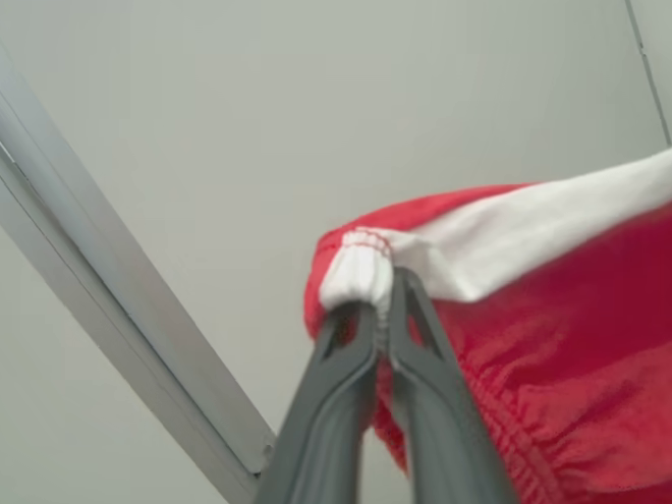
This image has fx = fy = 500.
straight-line distance pixel [345, 179] to the pale wall seen at [247, 62] = 157mm
camera range to the pale wall seen at [247, 62] = 511mm
pixel [189, 102] distance from viewpoint = 473mm
pixel [189, 102] ↔ pixel [371, 158] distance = 203mm
